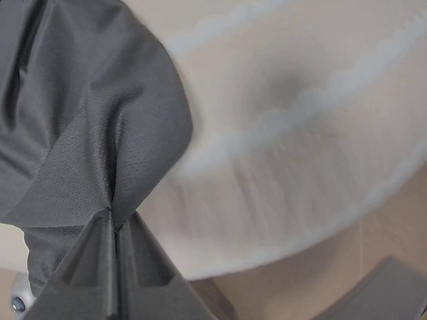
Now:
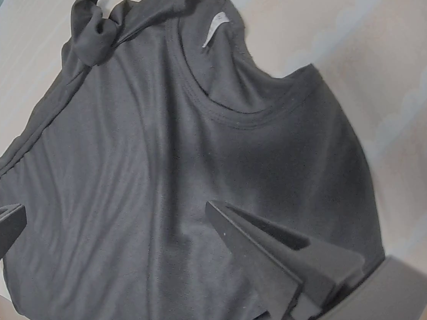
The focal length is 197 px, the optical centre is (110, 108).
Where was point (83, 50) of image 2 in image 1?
out of view
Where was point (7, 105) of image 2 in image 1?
out of view
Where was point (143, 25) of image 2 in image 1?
out of view
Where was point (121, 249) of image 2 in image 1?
out of view
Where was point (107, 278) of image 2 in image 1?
out of view
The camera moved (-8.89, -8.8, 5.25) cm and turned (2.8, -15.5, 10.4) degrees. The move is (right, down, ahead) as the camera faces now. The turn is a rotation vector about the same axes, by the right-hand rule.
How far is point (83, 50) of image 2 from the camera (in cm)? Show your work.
Same point in image 1: out of view, so can't triangulate
Depth by eye ≈ 22.6 cm
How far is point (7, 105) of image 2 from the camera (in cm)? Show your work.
Same point in image 1: out of view, so can't triangulate
Depth by eye ≈ 47.7 cm
